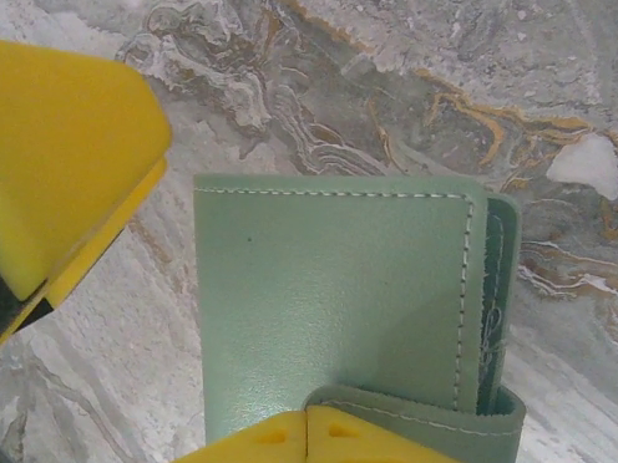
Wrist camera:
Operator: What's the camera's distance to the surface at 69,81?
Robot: 6.9 cm
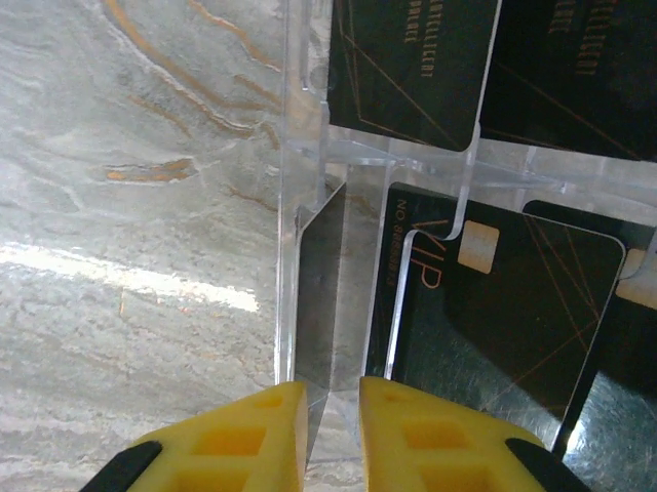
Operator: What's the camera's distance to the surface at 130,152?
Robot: 11.2 cm
